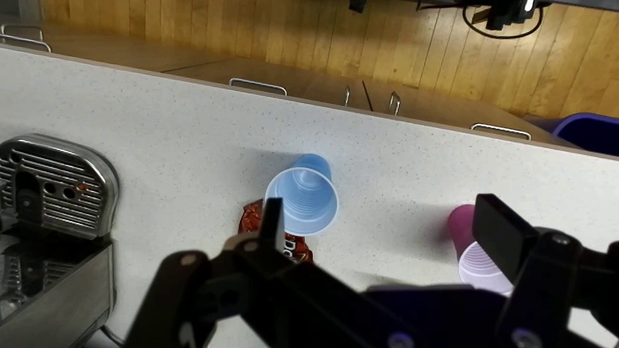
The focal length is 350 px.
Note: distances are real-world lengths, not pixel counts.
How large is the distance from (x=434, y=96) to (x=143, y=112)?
35.25 inches

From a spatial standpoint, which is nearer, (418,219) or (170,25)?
(418,219)

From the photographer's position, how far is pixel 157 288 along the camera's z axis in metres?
0.096

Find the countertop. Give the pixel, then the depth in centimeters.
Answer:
[169, 145], 55.5 centimeters

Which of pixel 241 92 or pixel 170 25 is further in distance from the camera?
pixel 170 25

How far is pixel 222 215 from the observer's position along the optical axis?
1.927ft

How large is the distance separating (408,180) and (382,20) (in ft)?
2.877

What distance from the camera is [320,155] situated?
1.775 ft

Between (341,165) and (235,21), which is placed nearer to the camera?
(341,165)

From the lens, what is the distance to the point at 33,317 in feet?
1.489

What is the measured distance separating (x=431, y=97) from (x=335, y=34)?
441 mm

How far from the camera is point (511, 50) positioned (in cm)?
121.4

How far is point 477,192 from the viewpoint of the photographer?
21.12 inches

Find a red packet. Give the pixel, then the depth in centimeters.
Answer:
(298, 247), 51.5 centimeters

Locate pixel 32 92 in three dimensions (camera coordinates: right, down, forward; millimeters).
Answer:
(-427, -125, 543)

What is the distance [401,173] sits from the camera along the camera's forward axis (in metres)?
0.538

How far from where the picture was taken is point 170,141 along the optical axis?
0.552m

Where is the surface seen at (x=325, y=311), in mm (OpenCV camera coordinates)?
(3, 31, 80)

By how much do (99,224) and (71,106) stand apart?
7.42 inches
